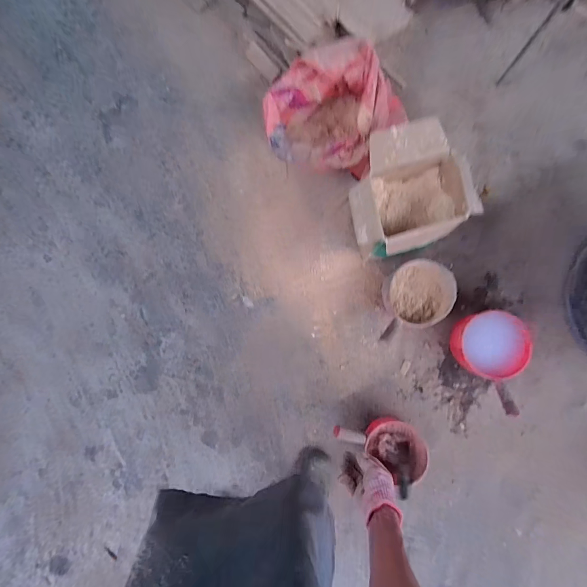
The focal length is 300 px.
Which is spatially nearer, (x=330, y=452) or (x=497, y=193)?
(x=330, y=452)

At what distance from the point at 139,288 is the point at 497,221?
4.606 feet

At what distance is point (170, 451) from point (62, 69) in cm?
174.0

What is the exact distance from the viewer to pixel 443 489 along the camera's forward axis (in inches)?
40.02

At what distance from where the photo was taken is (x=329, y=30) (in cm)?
108.1

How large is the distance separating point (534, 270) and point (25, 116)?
223.1 cm

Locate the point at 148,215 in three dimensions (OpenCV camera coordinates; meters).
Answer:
(-0.579, -0.311, 1.185)

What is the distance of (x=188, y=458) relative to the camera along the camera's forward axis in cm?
105.4

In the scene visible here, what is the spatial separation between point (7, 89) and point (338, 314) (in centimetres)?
178.5

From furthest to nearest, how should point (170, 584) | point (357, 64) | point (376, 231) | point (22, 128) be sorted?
point (22, 128), point (357, 64), point (376, 231), point (170, 584)

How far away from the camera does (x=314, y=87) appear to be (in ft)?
3.392

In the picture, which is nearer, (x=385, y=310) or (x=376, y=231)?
(x=376, y=231)

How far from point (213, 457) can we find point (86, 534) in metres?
0.511

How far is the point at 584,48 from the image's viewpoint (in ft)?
4.137

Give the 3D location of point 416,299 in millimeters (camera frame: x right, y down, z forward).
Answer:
(424, 22, 1026)

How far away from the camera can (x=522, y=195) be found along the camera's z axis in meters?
1.107

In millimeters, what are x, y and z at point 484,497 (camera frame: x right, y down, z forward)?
(653, 696, 1015)

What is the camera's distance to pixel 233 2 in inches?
51.44

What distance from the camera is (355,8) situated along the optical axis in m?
1.032

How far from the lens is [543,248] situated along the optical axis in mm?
1098

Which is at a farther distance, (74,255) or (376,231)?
(74,255)

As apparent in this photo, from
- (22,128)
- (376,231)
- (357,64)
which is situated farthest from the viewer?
(22,128)

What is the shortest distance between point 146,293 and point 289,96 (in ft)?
2.900
